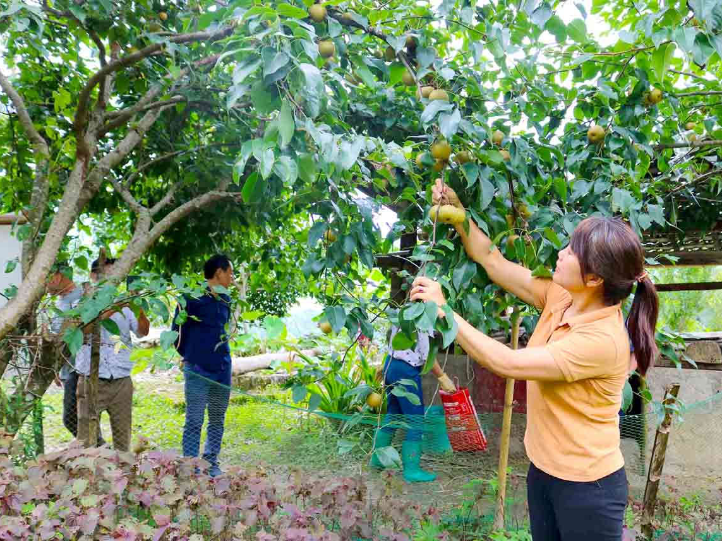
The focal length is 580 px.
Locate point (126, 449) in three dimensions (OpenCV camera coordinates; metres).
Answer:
(-1.38, 1.05, 3.44)

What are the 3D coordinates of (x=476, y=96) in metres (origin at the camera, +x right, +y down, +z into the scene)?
(0.39, -0.59, 1.99)

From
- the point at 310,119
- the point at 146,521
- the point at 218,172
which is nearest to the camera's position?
the point at 310,119

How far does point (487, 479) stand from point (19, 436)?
2.41m

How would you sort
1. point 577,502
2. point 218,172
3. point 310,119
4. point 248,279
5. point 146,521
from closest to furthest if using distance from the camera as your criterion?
1. point 310,119
2. point 577,502
3. point 146,521
4. point 218,172
5. point 248,279

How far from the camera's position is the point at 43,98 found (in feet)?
11.1

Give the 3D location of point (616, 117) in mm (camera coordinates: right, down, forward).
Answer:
(934, -560, 2121)

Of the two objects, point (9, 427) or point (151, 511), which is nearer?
point (151, 511)

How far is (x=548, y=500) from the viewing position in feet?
5.35

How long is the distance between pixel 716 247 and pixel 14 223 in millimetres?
4813

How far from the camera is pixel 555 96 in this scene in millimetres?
2091

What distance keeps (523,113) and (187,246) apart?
97.2 inches

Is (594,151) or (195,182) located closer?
(594,151)

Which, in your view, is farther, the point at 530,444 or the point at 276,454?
the point at 276,454

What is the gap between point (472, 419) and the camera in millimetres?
3546

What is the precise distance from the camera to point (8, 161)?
3.18m

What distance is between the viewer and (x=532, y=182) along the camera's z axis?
2080 millimetres

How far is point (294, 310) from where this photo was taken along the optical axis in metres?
12.5

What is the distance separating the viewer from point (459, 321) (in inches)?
58.1

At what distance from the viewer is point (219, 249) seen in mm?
3967

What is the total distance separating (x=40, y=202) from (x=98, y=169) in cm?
31

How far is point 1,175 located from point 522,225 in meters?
3.02

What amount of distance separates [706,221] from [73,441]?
4172mm
